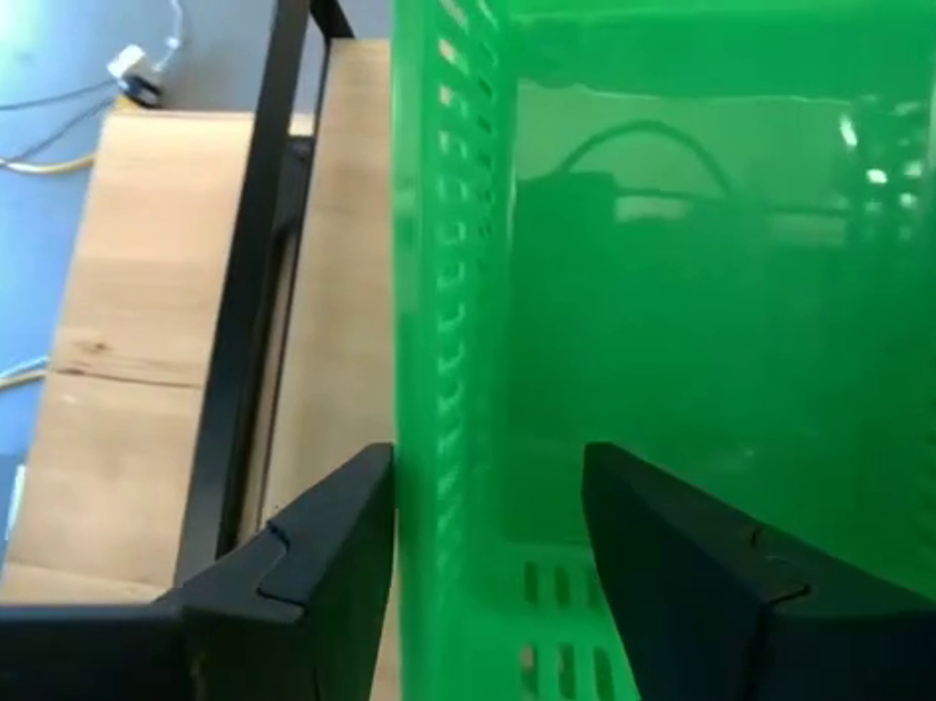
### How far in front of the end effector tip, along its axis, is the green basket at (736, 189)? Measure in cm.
roughly 7.0 centimetres

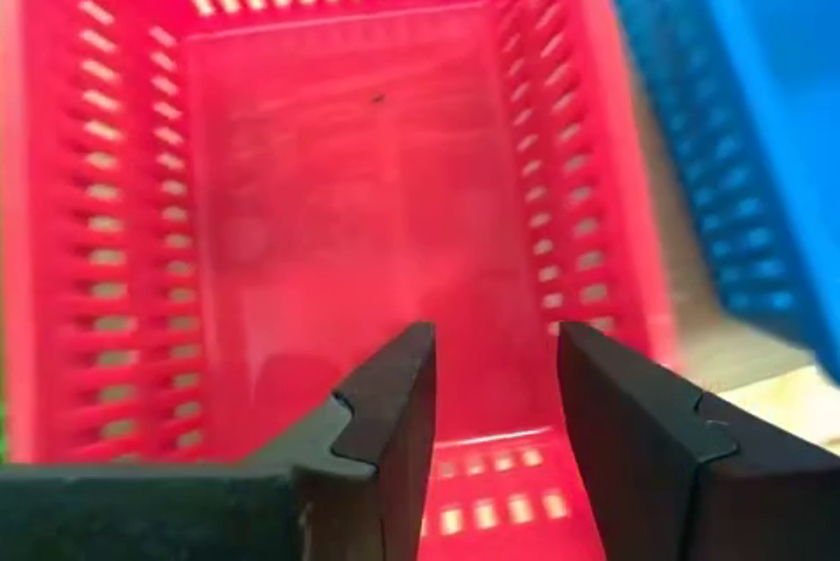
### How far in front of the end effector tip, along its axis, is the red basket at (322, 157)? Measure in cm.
roughly 6.5 centimetres

